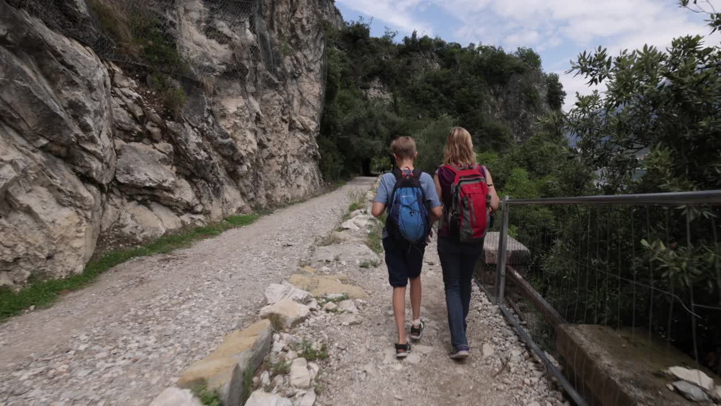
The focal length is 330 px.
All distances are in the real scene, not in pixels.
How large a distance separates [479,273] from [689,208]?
12.0 feet

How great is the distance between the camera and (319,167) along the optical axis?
81.5 ft

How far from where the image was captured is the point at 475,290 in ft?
16.0

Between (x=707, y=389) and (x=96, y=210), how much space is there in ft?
25.3

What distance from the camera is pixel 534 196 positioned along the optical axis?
1143cm

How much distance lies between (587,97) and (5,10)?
799 cm

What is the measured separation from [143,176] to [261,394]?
22.5 ft

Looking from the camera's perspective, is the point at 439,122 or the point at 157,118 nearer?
the point at 157,118

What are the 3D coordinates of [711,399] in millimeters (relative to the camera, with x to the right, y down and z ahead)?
(1608, 899, 1498)

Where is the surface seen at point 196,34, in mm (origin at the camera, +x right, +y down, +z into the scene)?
(-5595, -5769, 11188)

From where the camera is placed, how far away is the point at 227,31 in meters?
12.1

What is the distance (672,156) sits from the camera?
2783 mm

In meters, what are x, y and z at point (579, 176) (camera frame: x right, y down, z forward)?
(2.92, -0.36, 4.35)

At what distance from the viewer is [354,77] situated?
145 feet

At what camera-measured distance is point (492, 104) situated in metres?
53.7

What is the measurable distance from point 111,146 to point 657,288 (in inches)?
335

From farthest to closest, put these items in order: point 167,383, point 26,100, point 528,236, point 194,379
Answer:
point 26,100 → point 528,236 → point 167,383 → point 194,379

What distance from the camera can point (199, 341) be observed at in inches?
125

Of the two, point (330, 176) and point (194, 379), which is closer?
point (194, 379)

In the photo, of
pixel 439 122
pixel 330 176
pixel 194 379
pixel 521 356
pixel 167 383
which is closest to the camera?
pixel 194 379

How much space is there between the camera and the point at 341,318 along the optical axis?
3.68 metres

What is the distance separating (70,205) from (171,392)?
475 centimetres

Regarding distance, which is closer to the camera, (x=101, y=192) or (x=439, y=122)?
(x=101, y=192)
